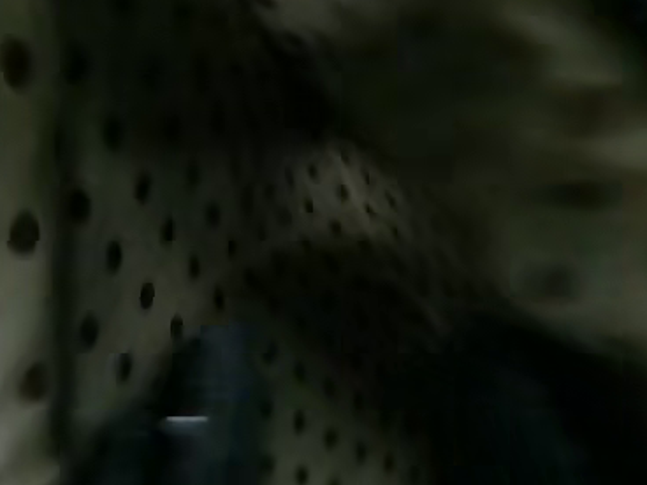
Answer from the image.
How far does the point at (157,396) lie from the point of view of this shot (meters)? A rough figure will do. Return JSON.
Answer: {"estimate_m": 0.07}
From the camera's viewpoint, is the point at (384,482) closer in than the point at (582,440)? Return JSON.
Answer: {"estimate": false}
Let me know the depth of the point at (320,408). I need it in meters. A rough figure will do. Return JSON.
Answer: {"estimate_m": 0.12}
What's the depth of the point at (197,332) in this frame (meters)? A rough figure will do. Return JSON.
Answer: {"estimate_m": 0.09}
Please tell me the depth of the point at (44,431) as seen from the camera. I need it in meters. A rough figure will do. Return JSON.
Answer: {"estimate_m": 0.06}
What is the distance between the point at (582,440) and the point at (130,380), measured point to point (meters)? A rough figure will do. Return JSON.
Answer: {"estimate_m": 0.05}
In this picture, how far from the camera is the point at (130,380) (meters)? A rough figure will do. Return JSON.
Answer: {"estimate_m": 0.08}
